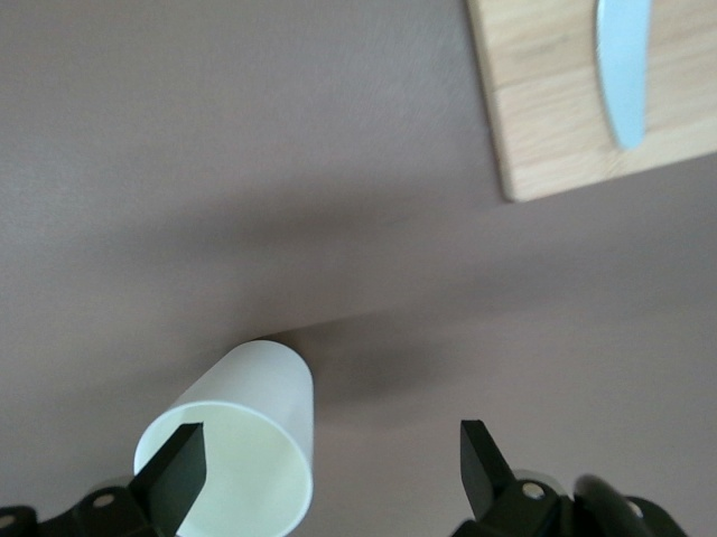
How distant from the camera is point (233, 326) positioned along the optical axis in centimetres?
24.7

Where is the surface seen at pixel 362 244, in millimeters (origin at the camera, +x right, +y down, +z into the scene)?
(1, -14, 233)

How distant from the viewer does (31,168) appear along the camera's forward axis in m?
0.224

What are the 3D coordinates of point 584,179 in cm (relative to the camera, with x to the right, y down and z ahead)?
(10.8, -4.4, 20.9)

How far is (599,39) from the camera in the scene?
19.2 cm

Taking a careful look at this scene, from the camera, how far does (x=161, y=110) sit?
216 millimetres

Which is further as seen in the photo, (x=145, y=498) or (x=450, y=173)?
(x=450, y=173)

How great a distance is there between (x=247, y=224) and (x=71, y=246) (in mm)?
99

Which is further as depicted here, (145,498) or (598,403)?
(598,403)

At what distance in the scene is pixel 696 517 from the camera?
0.278 meters

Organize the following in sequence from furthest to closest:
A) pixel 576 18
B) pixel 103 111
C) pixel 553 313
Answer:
pixel 553 313 → pixel 103 111 → pixel 576 18

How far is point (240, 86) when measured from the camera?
0.696ft

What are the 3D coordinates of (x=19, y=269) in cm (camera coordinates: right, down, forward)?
(-19.0, -0.1, 23.9)

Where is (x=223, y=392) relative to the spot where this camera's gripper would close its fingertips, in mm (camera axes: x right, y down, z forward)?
(-47, -8, 19)

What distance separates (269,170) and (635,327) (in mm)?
220

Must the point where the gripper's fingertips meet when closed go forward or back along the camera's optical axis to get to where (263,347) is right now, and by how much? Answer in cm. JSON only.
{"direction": "forward", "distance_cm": 7.6}

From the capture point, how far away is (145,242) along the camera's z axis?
23.4cm

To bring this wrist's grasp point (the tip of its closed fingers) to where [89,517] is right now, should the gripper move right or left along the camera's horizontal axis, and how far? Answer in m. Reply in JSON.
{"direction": "left", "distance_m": 0.051}

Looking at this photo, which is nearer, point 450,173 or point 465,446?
point 465,446

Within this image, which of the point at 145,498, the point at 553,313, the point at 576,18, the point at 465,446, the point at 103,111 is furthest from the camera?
the point at 553,313

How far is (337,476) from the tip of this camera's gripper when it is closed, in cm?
13.1

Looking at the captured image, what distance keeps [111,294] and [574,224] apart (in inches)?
10.11

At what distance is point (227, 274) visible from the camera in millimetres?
239

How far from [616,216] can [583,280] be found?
0.038m

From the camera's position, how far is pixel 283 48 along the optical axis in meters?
0.207

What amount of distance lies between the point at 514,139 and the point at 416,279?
8.6 centimetres
